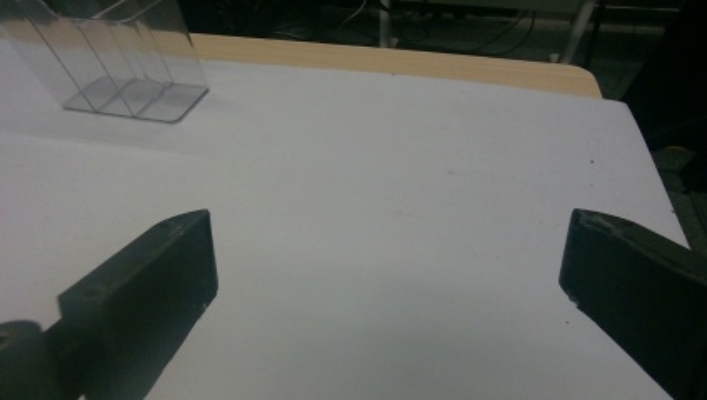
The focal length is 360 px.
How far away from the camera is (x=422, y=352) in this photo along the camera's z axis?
0.18 meters

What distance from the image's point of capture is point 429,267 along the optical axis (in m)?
0.21

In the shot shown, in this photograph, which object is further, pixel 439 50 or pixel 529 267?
pixel 439 50

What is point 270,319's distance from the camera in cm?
19.5

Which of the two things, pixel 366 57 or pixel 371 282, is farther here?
pixel 366 57

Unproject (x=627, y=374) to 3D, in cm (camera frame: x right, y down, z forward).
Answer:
(12.9, 8.2, 16.8)

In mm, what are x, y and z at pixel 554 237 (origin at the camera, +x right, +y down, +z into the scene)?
(123, 23, 220)

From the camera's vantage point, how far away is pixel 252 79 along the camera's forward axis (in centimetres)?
36.0

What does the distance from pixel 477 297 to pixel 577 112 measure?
7.87 inches

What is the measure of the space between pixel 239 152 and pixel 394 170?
0.12m

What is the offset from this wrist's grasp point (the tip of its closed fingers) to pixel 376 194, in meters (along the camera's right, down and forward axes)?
(0.007, -0.010, 0.138)

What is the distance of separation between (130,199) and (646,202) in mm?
351

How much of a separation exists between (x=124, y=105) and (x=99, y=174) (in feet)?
0.30

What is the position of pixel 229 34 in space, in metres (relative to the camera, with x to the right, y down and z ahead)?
(-0.567, -0.758, 1.656)

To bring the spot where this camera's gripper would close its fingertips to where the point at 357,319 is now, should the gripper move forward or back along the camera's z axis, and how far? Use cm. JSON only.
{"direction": "forward", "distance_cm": 8.0}

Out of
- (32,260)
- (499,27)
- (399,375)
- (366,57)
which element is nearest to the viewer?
(399,375)

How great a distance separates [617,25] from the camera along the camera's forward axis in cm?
164.1

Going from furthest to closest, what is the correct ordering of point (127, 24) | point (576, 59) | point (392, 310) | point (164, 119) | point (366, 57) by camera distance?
point (576, 59) > point (366, 57) > point (164, 119) > point (127, 24) > point (392, 310)

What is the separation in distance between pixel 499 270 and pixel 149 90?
328 millimetres

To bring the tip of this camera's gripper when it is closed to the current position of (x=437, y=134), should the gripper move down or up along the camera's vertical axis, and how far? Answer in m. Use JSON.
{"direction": "up", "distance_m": 0.058}

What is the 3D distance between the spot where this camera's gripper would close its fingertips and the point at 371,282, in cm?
10.2

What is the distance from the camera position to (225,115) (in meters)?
0.32

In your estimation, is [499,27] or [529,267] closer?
[529,267]

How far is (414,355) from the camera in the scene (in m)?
0.18

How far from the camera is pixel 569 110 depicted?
30.1 centimetres

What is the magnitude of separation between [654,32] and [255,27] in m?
1.81

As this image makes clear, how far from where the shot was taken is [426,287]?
20.3 cm
